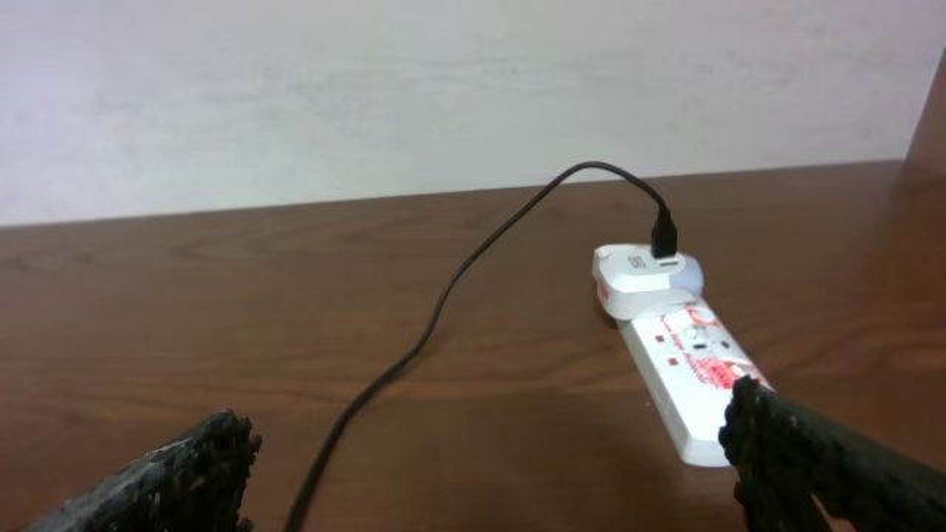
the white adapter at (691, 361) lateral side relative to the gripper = right
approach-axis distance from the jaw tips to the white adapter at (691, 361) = 17.5 centimetres
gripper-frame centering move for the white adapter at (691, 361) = right: 13.8 centimetres and down: 10.8 centimetres
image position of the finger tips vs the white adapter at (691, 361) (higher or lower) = lower
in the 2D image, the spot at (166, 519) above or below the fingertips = below
